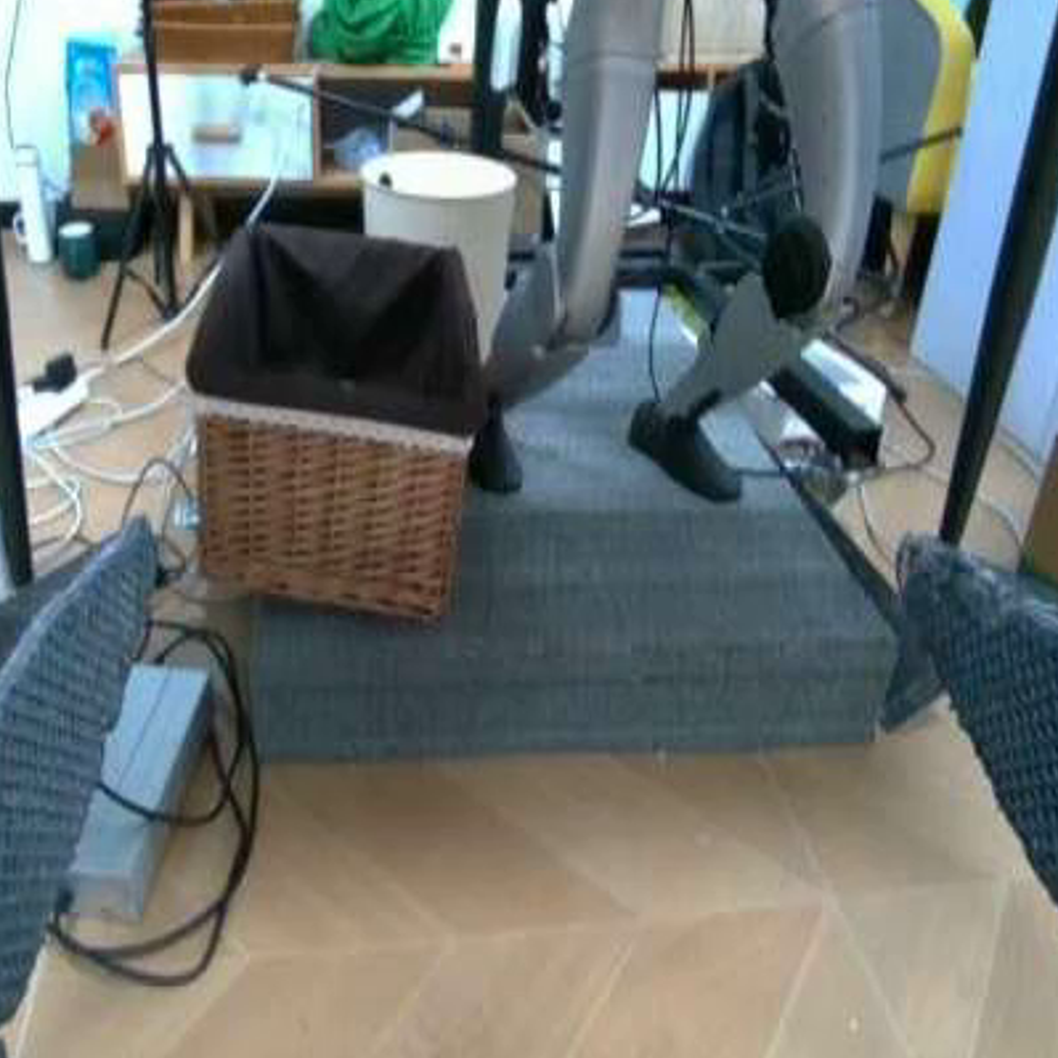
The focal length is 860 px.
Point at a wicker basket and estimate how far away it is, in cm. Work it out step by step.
Position in the image: (330, 510)
Endpoints: (202, 492), (457, 528)
Size in the image = √((457 − 202)² + (528 − 492)²) = 258 px
Physical size ≈ 28.4 cm
Distance from the camera = focal length × physical size ÷ size in the image = 860 × 28.4 ÷ 258 = 94.7 cm
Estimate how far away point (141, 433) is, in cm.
159.4
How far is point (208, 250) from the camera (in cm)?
229.2
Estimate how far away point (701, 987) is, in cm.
81.7
